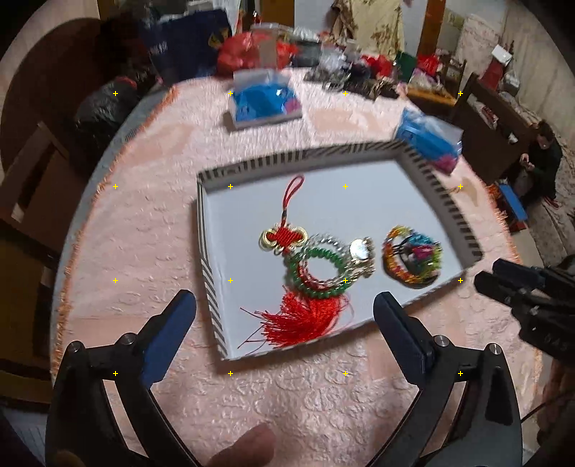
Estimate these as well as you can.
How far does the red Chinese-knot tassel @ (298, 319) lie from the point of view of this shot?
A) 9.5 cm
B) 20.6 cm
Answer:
B)
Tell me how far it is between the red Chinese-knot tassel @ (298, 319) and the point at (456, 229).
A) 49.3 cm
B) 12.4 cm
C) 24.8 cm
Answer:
C)
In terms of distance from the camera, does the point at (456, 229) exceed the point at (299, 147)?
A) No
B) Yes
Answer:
A)
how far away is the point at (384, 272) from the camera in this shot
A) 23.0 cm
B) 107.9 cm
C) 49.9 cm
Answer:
A)
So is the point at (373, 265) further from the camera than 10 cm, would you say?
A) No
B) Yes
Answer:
B)
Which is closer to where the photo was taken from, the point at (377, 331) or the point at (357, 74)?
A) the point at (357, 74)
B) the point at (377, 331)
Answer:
B)
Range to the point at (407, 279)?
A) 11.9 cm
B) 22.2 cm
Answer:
B)
